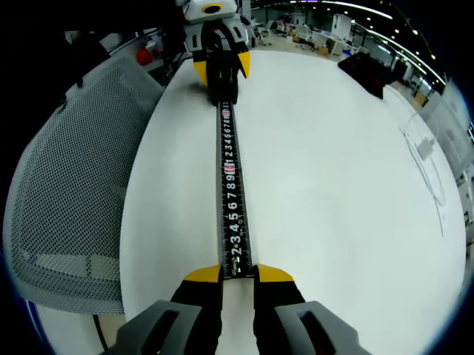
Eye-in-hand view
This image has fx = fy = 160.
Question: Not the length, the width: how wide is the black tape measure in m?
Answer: 0.024

